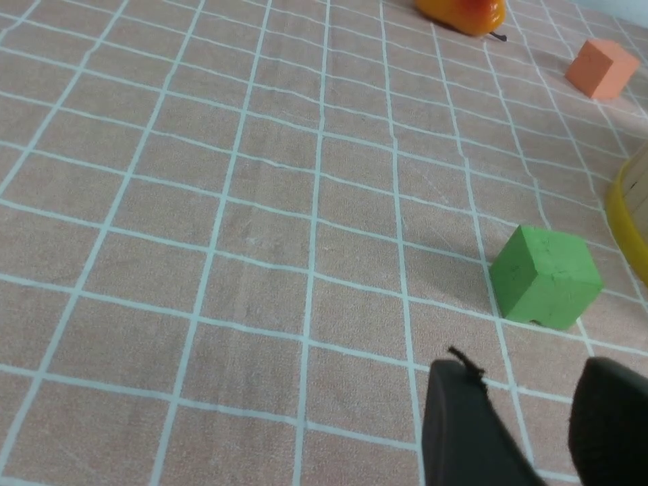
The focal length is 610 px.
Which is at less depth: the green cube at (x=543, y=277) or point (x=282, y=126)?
the green cube at (x=543, y=277)

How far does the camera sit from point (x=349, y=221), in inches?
~12.3 in

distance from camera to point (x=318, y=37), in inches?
~18.2 in

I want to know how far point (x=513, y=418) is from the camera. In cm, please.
~24.9 cm

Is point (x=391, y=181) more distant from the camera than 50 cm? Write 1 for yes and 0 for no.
0

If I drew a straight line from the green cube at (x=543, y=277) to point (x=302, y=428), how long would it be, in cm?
~12.8 cm

